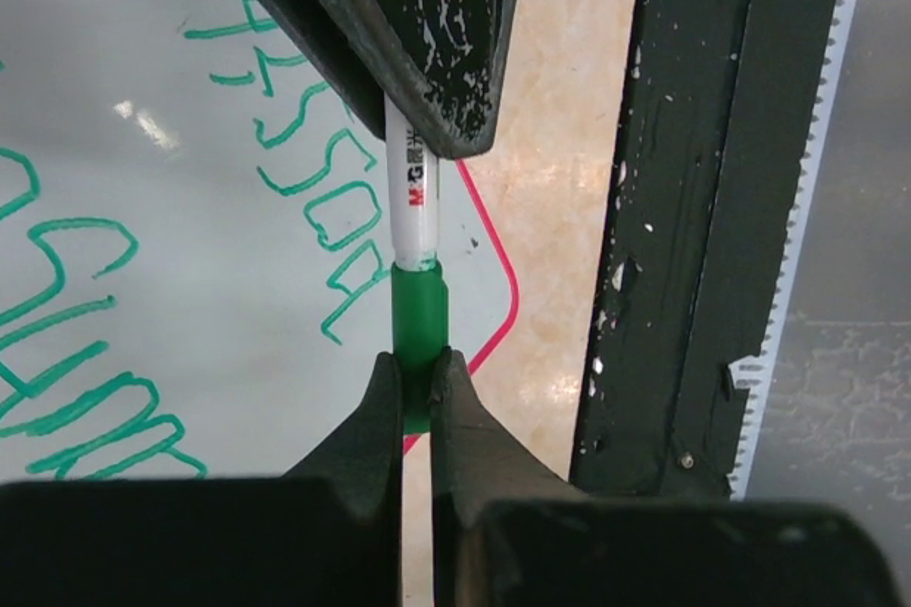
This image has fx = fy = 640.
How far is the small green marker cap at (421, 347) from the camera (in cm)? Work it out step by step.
Actual size ≈ 1.1 cm
Edge pixels: (393, 349), (443, 347)
Size in pixels = √((443 - 393)² + (349 - 347)²) = 50 px
Depth = focal length × actual size / size in pixels = 640 × 1.1 / 50 = 14.1 cm
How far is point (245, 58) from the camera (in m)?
0.26
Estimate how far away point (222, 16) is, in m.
0.25
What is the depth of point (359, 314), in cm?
28.6
